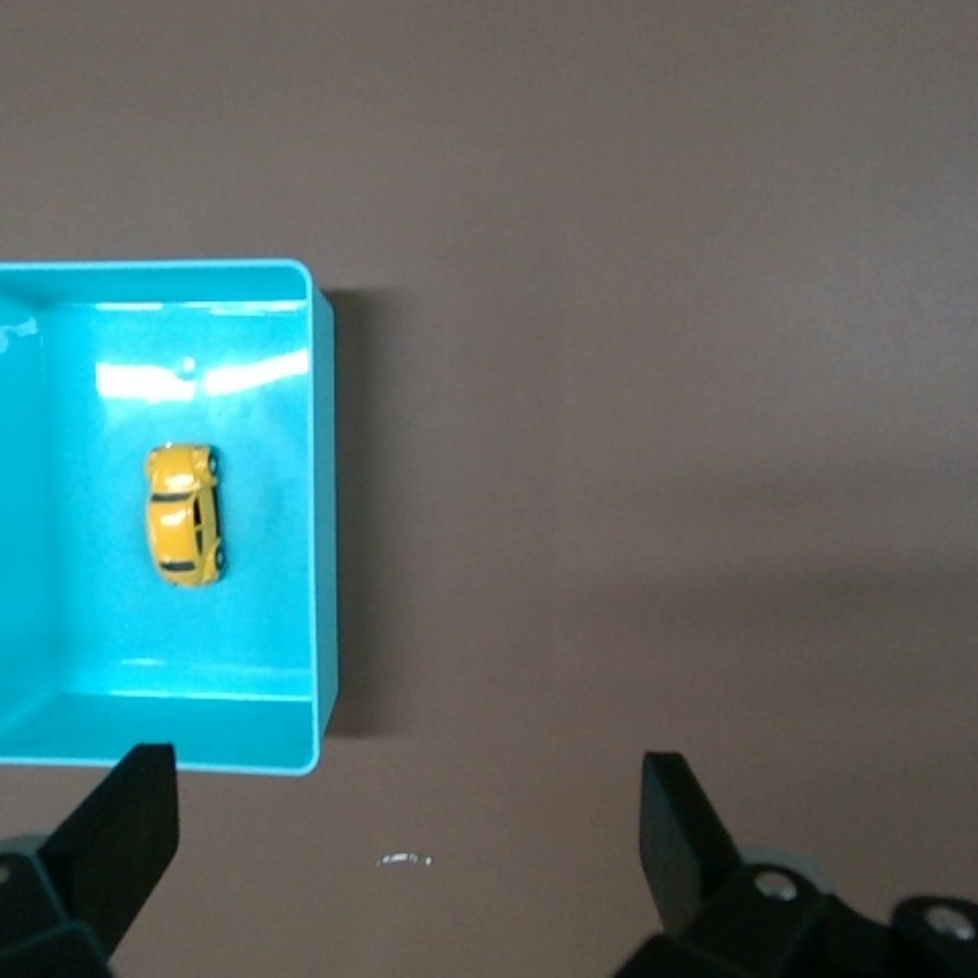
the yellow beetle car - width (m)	0.047
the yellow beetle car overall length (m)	0.104
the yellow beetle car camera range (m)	0.560
